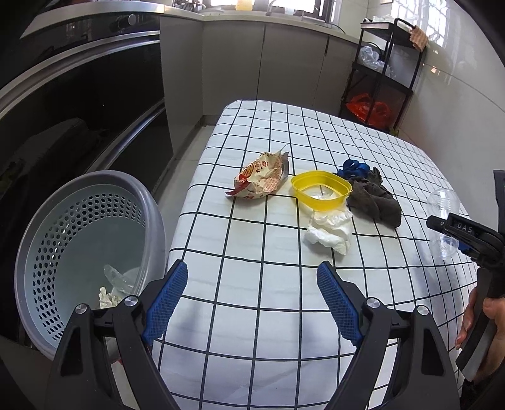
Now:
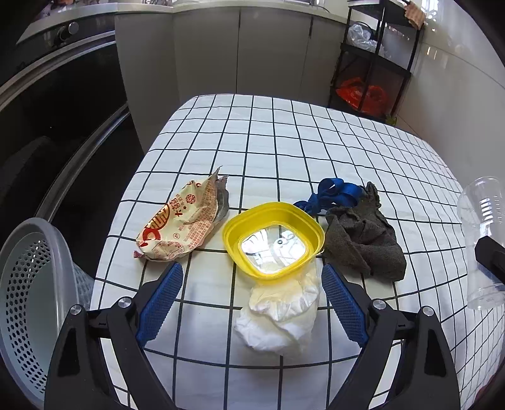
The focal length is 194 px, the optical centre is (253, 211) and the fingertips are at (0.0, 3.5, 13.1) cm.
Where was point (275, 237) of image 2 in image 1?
[318, 192]
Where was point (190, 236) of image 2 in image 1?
[265, 186]
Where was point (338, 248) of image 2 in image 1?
[359, 195]
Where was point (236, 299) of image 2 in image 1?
[300, 223]
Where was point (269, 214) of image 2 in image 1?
[314, 178]
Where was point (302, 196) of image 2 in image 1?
[332, 171]
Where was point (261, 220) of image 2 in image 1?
[310, 181]
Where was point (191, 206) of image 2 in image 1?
[265, 168]
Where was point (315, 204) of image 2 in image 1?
[342, 175]
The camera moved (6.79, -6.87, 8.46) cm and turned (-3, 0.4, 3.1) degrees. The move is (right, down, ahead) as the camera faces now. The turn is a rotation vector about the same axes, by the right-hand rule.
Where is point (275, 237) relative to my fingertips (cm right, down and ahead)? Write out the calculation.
Match in image 1: (318, 192)
Lens distortion: small
Corrected for the turn = (318, 192) rotated by (3, -0.4, -3.1) degrees = (316, 178)
Shift in y = 178 − 237 = -59 px
Pixels from centre = 178 − 211 = -33 px
Depth = (focal length × move down − pixels from centre × move ahead) ÷ shift = (194 × (-6.87) − (-33) × 8.46) ÷ (-59) = (-1332.78 − (-279.18)) ÷ (-59) = -1053.6 ÷ (-59) = 17.9 cm
Right of the camera = (x − centre x) × depth ÷ focal length = (275 − 253) × 17.9 ÷ 194 = 2.0 cm
Down from the camera = (y − centre y) × depth ÷ focal length = (237 − 211) × 17.9 ÷ 194 = 2.4 cm
Offset = (right, down, depth) − fingertips = (2.0, 2.4, 17.9) − (0.0, 3.5, 13.1) = (2.0, -1.1, 4.8) cm
Between the fingers? no
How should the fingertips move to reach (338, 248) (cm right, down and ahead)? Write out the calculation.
Match in image 1: (359, 195)
Lens distortion: too large to triangulate
Depth ≈ 13.6 cm
Right of the camera ≈ 6.5 cm
Down from the camera ≈ 2.8 cm
Offset = (right, down, depth) − fingertips = (6.5, 2.8, 13.6) − (0.0, 3.5, 13.1) = (6.5, -0.7, 0.5) cm
Between the fingers? no
